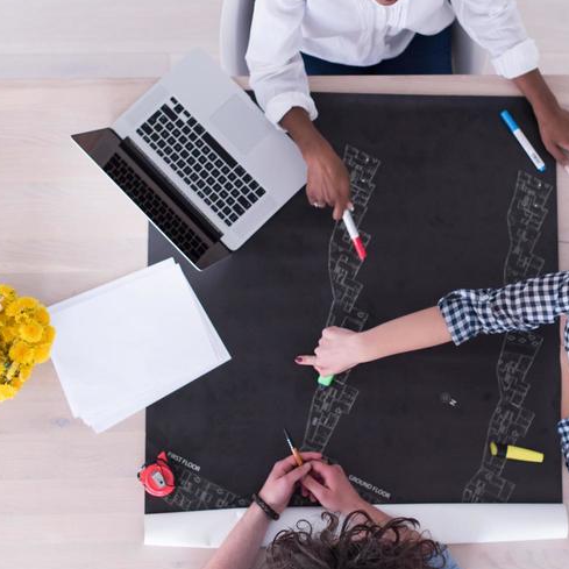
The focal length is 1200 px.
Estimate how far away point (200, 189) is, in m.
2.427
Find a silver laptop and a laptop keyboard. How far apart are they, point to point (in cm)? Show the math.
Silver laptop: at (198, 161), depth ≈ 243.2 cm
Laptop keyboard: at (200, 162), depth ≈ 243.2 cm
Offset in the image plane ≈ 0.5 cm
Depth offset = 243.2 − 243.2 = 0.0 cm
Distance = √(offset in the image plane² + depth offset²) = √(0.5² + 0.0²) = 0.5 cm
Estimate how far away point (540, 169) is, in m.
2.501
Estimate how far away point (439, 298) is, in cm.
244.0
